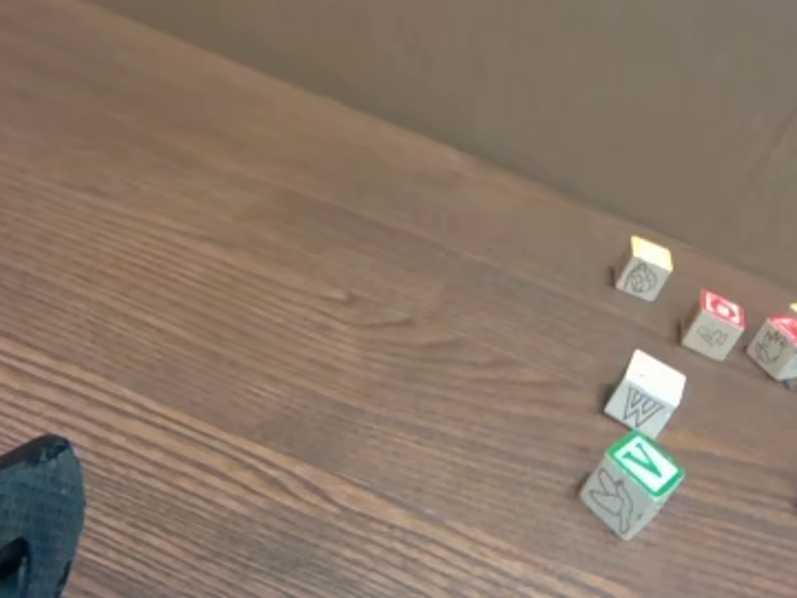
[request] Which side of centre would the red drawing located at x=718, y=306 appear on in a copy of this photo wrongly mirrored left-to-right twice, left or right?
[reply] Right
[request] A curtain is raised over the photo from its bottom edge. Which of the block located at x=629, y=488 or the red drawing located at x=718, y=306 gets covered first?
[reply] The block
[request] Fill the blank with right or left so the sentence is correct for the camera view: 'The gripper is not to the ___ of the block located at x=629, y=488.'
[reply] Right
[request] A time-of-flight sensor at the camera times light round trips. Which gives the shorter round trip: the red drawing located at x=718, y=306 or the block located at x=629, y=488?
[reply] The block
